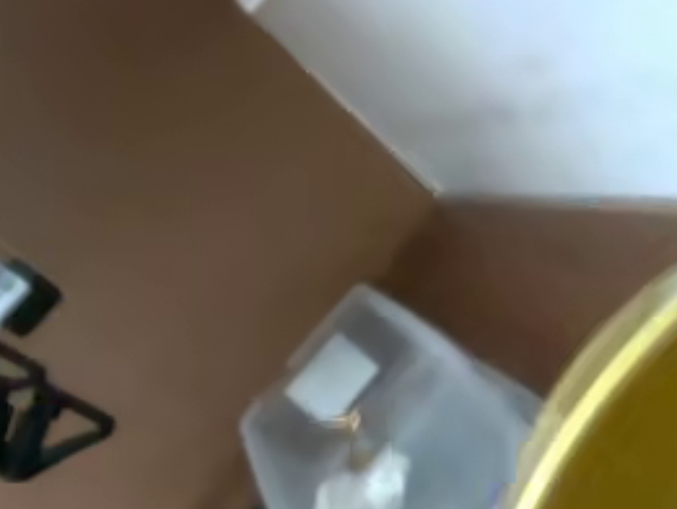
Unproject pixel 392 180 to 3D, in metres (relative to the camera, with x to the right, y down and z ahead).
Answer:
(0.081, -0.104, 1.197)

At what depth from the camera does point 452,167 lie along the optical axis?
42.39 inches

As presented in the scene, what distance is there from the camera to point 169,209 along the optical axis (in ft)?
3.713

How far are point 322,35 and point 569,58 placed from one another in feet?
1.425

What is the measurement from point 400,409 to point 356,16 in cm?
40.2

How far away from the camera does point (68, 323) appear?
1.112 meters

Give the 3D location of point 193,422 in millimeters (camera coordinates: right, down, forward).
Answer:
(-188, 223, 1156)

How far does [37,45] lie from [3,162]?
0.484 feet

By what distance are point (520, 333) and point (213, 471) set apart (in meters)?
0.565

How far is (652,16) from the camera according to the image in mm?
507

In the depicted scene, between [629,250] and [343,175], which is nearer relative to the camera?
[629,250]

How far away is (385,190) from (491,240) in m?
0.257

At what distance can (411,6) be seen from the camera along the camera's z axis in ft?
2.507

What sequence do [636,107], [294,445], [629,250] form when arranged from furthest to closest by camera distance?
[294,445], [629,250], [636,107]

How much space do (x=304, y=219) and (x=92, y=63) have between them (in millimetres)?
325

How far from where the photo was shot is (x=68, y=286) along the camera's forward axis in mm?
1112

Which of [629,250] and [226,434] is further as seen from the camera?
[226,434]

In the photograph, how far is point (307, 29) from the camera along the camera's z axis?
103.3 centimetres

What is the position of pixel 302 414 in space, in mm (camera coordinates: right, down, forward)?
(-34, 165, 880)

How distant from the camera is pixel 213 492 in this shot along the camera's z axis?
1.142 meters

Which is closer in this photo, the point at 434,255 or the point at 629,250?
the point at 629,250

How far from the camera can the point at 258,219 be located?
115.6cm

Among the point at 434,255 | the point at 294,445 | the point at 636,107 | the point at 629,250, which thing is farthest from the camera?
the point at 434,255
